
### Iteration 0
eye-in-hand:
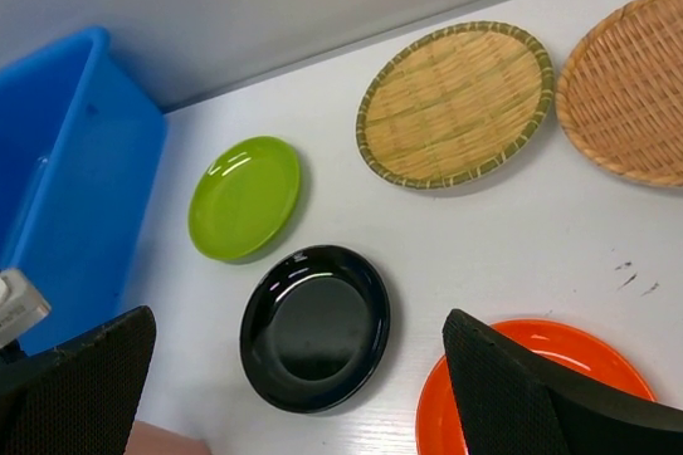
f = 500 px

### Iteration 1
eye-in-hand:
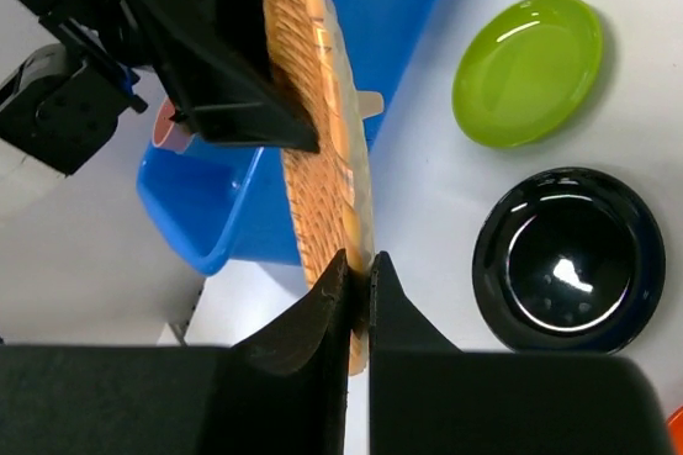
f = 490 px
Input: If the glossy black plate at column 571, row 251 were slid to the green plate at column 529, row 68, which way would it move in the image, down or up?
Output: up
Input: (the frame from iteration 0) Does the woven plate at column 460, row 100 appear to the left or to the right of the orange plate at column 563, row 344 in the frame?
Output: left
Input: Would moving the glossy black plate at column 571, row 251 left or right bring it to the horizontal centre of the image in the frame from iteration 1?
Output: left
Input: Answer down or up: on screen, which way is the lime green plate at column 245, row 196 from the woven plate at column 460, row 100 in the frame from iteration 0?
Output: down
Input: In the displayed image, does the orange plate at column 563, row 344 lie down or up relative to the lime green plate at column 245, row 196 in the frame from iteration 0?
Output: down
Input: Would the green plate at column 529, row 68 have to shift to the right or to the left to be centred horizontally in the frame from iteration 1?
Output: left
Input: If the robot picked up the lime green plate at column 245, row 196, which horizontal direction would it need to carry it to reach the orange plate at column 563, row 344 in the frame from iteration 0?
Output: right
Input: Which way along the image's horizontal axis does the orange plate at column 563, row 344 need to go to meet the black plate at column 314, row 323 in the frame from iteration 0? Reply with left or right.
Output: left
